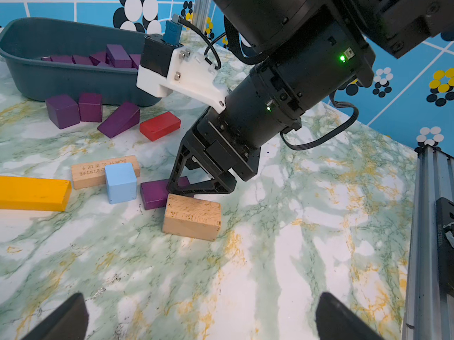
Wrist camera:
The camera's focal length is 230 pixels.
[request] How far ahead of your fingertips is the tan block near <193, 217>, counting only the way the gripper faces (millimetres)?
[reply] Around 136 mm forward.
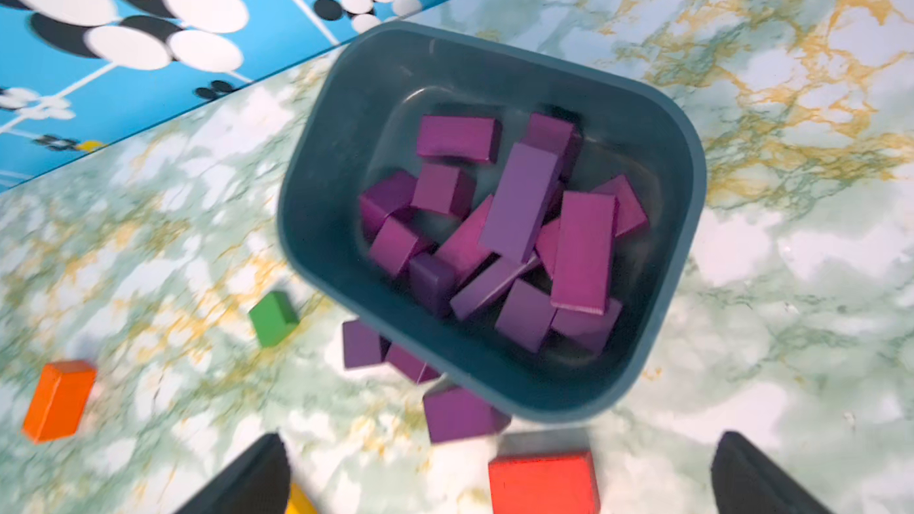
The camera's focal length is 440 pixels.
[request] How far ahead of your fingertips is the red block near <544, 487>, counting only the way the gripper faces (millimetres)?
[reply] Around 92 mm forward.
